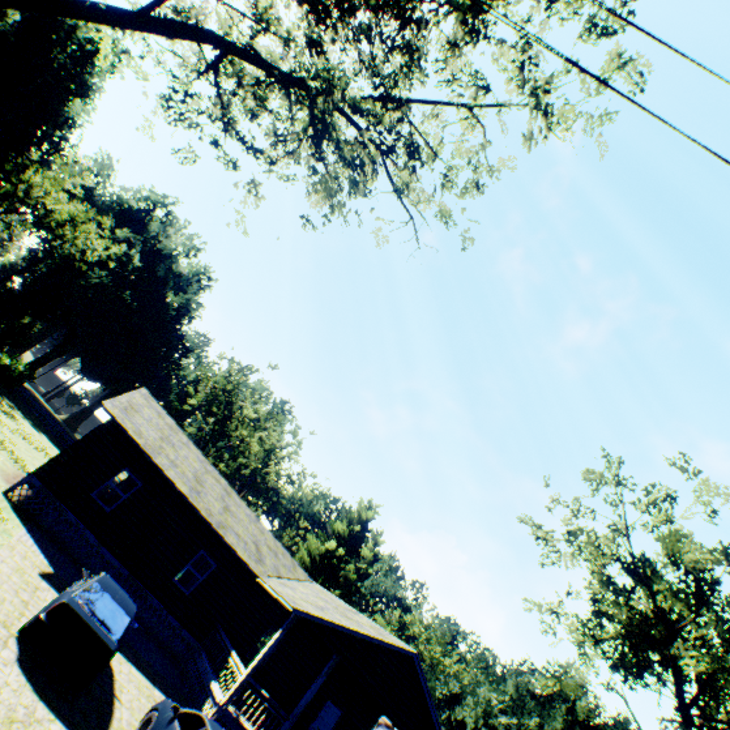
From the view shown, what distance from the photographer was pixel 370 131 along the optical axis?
1462 cm

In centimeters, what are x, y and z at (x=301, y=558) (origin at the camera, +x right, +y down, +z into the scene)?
(-938, 2810, 6116)

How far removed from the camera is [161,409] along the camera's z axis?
76.7ft

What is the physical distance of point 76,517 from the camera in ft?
55.7

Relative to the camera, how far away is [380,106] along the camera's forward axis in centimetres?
1415

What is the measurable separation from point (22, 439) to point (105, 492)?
8695 millimetres

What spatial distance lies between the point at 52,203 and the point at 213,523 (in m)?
52.0

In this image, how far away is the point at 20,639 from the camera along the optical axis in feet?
30.2

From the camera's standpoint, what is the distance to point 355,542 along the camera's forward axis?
61.9 metres

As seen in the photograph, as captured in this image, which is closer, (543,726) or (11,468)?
(11,468)

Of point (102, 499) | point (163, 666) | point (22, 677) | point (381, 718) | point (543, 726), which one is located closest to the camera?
point (22, 677)

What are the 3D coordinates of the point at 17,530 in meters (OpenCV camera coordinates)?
(-11.76, 5.61, 14.27)

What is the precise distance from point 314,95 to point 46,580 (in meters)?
17.5

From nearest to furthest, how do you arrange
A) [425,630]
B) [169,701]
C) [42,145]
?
[169,701] → [42,145] → [425,630]

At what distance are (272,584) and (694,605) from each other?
1849 centimetres

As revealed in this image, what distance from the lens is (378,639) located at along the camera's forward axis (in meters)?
16.6

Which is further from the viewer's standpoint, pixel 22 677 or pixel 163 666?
pixel 163 666

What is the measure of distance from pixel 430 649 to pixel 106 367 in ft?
229

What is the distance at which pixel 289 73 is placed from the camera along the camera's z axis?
13561 millimetres

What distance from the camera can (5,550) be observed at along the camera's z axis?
12.2 metres

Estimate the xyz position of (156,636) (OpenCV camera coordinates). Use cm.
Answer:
(-927, 1202, 1870)

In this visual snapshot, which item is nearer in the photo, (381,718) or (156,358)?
(381,718)

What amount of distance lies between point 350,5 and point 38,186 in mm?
50040
